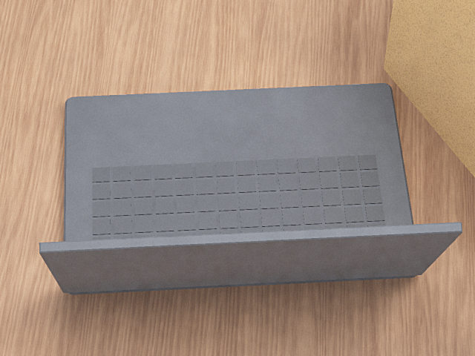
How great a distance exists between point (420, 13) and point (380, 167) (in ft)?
0.482

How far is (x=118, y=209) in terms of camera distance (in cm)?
125.6

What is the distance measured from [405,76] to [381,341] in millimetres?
277

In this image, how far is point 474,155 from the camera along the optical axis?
1276 millimetres

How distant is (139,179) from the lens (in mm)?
1275

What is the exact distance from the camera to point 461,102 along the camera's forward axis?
125.5 cm

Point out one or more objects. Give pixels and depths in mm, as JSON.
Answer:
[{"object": "laptop", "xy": [237, 188], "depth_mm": 1271}]

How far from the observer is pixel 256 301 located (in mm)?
1218

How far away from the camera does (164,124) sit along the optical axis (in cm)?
131.2

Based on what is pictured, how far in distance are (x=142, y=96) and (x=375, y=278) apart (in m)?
0.290

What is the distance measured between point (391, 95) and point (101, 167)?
0.942ft

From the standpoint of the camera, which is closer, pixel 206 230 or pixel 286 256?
pixel 286 256

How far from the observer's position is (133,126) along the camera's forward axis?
51.60 inches

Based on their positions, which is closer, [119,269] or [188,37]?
[119,269]

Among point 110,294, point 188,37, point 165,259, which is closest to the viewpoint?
point 165,259

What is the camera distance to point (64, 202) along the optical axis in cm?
126.3

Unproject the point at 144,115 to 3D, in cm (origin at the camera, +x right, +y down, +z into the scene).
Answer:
(-8.8, -6.0, 131.8)

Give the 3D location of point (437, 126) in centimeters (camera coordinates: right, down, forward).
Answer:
(19.0, -4.9, 131.8)
